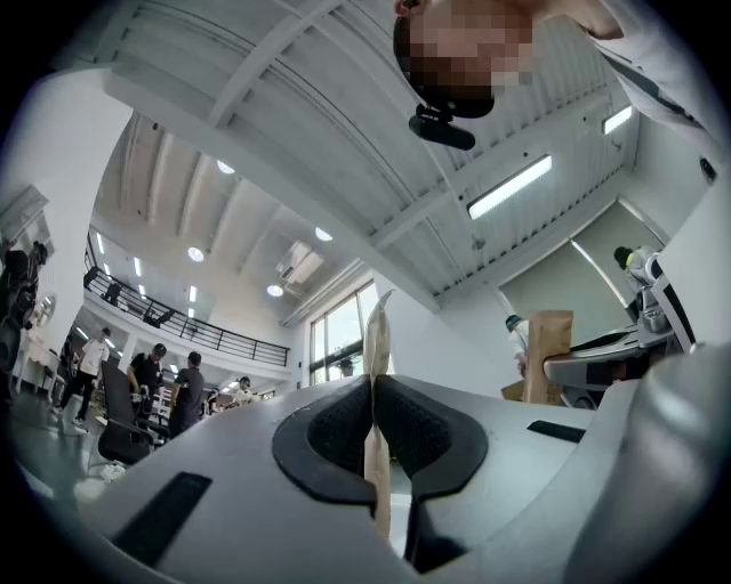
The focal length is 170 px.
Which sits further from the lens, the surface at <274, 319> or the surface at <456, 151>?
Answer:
surface at <274, 319>
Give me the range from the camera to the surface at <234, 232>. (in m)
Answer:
4.34
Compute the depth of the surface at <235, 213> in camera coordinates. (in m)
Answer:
3.96
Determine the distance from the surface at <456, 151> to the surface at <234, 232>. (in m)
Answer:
5.81
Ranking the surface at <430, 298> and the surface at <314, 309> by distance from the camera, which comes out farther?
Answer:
surface at <314, 309>
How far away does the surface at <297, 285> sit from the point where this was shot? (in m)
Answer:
5.80
